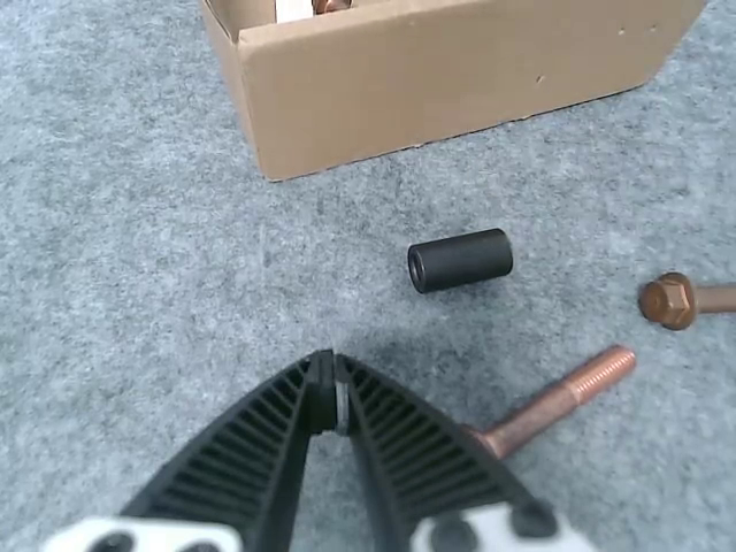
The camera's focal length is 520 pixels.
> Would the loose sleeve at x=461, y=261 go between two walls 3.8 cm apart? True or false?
true
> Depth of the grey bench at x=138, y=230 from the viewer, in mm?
Approximately 199 mm.
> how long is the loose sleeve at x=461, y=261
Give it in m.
I'd put the loose sleeve at x=461, y=261 at 0.037 m.
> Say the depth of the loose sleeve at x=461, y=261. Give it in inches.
Close to 7.2 in.
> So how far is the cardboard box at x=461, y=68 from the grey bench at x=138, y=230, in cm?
It comes to 13.6 cm.
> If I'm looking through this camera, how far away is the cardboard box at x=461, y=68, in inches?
The cardboard box at x=461, y=68 sits about 7.5 in away.
